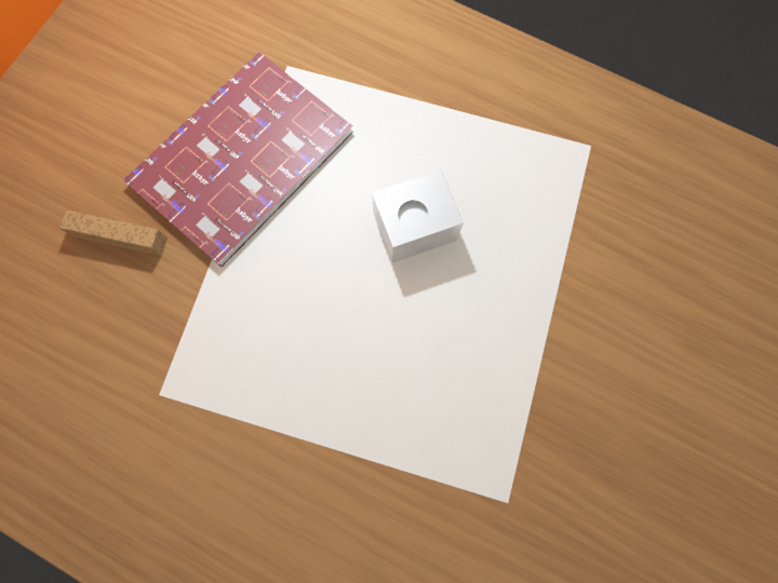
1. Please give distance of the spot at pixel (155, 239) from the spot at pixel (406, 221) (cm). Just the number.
26
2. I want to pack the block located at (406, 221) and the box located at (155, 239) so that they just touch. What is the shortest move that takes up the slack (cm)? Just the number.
23
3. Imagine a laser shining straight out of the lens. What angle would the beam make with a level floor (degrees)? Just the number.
76
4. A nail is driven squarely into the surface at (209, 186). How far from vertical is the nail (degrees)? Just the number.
0
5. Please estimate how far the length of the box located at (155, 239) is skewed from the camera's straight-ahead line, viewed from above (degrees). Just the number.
78
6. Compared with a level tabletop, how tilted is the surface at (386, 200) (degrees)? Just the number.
0
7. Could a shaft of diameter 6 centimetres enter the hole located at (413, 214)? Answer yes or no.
no
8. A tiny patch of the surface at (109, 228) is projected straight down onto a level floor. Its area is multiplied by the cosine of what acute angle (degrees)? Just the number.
0
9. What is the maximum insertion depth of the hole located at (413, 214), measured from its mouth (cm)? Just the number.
1
